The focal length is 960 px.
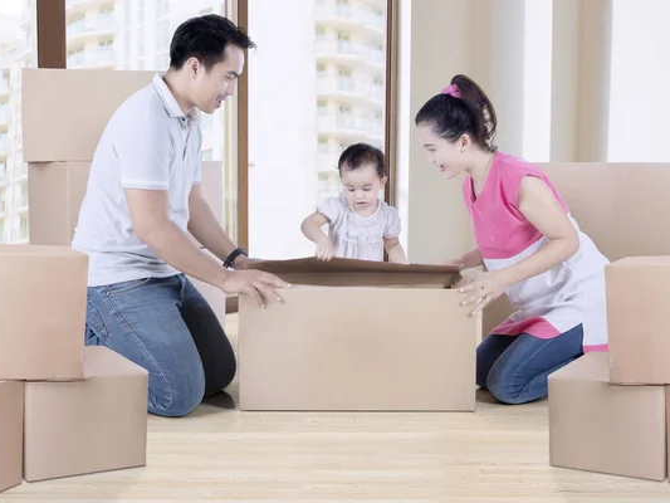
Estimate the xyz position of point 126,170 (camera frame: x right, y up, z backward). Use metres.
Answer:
(-0.43, 0.17, -1.97)

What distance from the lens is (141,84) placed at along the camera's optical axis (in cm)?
247

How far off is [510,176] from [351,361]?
0.55 metres

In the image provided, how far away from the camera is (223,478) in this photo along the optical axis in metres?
1.69

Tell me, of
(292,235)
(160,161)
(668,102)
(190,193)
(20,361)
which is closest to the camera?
(20,361)

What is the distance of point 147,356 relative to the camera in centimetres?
206

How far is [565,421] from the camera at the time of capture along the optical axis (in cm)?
174

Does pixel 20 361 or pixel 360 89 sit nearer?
pixel 20 361

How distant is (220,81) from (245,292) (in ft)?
1.51

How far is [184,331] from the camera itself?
2.13 meters

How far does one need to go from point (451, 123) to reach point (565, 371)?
68 centimetres

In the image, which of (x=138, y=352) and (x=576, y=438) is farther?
(x=138, y=352)

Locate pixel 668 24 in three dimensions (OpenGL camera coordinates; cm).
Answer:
(111, 76, -321)

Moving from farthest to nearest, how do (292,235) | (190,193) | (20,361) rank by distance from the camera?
(292,235) > (190,193) > (20,361)

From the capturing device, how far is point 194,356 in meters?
2.11

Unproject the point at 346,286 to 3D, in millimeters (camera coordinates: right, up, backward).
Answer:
(28, -84, -2344)

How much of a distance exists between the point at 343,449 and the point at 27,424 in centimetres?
60

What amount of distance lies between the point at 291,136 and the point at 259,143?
0.18 meters

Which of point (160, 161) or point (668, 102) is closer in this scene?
point (160, 161)

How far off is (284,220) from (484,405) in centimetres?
187

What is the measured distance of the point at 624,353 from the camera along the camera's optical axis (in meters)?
1.64

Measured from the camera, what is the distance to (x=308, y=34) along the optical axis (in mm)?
3950

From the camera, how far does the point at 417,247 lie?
3.95m
